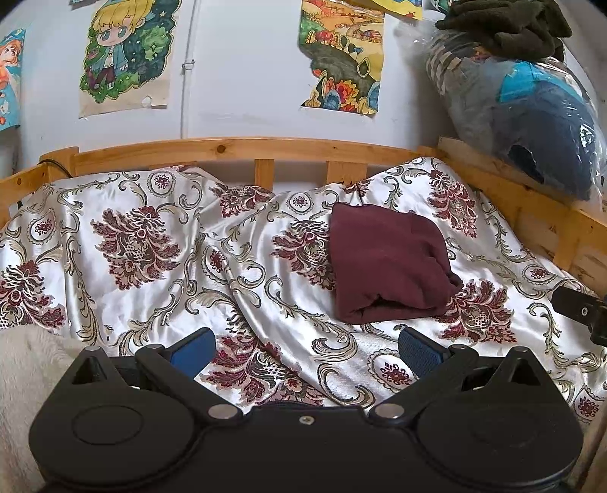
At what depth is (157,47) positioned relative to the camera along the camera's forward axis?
47.7 centimetres

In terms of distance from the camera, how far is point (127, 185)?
0.460m

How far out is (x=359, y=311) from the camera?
39.8 cm

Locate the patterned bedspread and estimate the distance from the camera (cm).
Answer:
[151, 242], 43.3 cm

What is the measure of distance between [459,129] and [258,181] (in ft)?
1.895

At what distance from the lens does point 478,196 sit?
0.662 m

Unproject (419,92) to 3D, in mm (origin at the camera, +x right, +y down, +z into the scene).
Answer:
(356, -546, 748)

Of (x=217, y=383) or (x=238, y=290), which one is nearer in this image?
(x=217, y=383)

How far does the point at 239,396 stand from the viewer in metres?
0.266

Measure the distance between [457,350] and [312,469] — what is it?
0.238ft

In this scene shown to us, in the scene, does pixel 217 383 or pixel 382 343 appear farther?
pixel 382 343

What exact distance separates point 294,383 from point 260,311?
0.117 metres

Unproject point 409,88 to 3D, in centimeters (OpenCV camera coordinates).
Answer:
(31.5, -54.5, 73.4)

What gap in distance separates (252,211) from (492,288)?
1.671 ft

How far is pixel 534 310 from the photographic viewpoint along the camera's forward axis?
0.354 metres

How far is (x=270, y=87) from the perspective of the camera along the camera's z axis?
2.071ft

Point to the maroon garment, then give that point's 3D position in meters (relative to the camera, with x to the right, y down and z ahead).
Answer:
[386,265], at (0.112, 0.004, 0.400)

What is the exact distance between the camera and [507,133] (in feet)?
1.579

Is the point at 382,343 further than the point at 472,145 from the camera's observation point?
No
